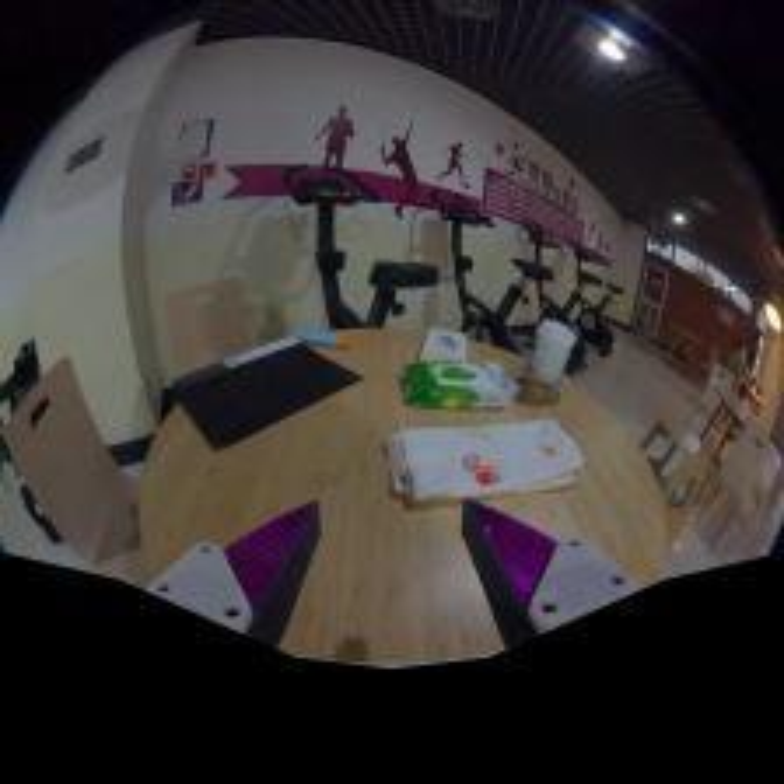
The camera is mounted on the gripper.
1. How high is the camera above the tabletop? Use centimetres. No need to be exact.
About 29 centimetres.
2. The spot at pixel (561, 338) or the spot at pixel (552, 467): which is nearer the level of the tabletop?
The spot at pixel (552, 467).
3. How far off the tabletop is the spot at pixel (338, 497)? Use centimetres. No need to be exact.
About 0 centimetres.
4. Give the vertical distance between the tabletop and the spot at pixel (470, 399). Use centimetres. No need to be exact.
About 2 centimetres.
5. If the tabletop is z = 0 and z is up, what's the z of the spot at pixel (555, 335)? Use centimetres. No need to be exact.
About 14 centimetres.
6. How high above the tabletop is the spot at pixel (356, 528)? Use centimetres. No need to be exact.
About 0 centimetres.
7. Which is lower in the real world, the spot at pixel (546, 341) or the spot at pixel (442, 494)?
The spot at pixel (442, 494).
